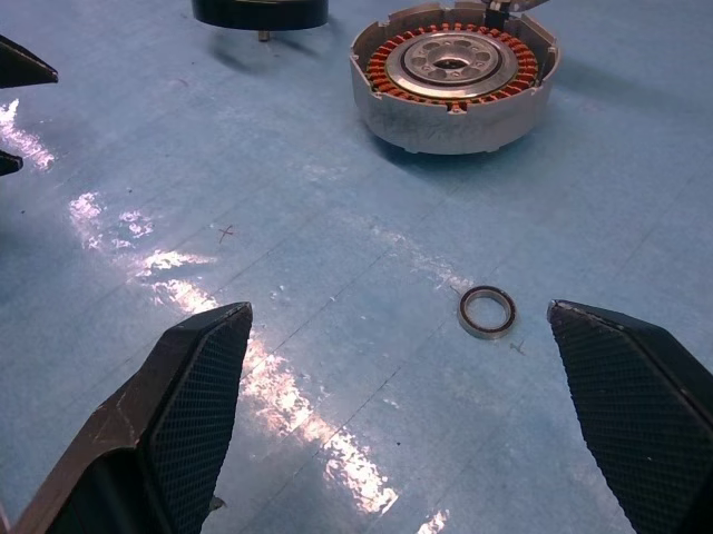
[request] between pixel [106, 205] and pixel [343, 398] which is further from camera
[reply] pixel [106, 205]
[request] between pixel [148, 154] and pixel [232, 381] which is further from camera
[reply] pixel [148, 154]
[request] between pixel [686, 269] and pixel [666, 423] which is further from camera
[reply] pixel [686, 269]
